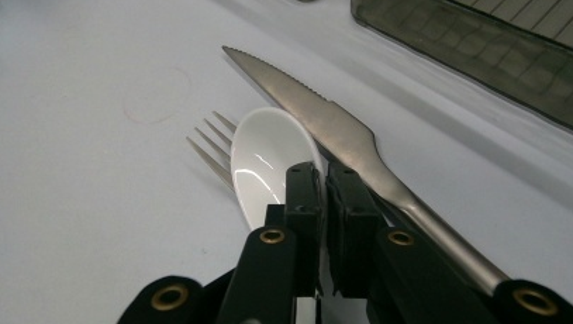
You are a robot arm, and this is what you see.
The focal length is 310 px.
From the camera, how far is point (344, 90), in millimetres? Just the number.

144

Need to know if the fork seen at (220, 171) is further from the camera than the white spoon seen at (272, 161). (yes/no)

Yes

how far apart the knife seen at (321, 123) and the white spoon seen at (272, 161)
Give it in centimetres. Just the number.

3.7

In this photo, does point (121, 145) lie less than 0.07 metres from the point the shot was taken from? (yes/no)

No

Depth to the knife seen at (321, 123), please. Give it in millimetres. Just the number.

138

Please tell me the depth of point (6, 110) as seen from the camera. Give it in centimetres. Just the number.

18.0

